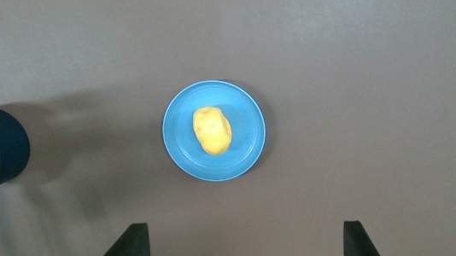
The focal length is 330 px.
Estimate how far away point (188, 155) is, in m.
0.650
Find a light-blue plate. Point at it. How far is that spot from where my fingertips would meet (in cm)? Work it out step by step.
Where the fingertips would meet: pixel (246, 227), depth ≈ 16.4 cm
Light-blue plate: pixel (236, 105), depth ≈ 63.2 cm
Forward = object depth − fingertip depth = 63.2 − 16.4 = 46.8 cm
Right of the fingertips ≈ -4.9 cm
Down from the fingertips ≈ -6.3 cm
Straight-line distance = √(forward² + right² + down²) = √(46.8² + (-4.9)² + (-6.3)²) = 47.5 cm
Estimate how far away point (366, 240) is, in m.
0.129
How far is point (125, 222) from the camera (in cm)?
68.7
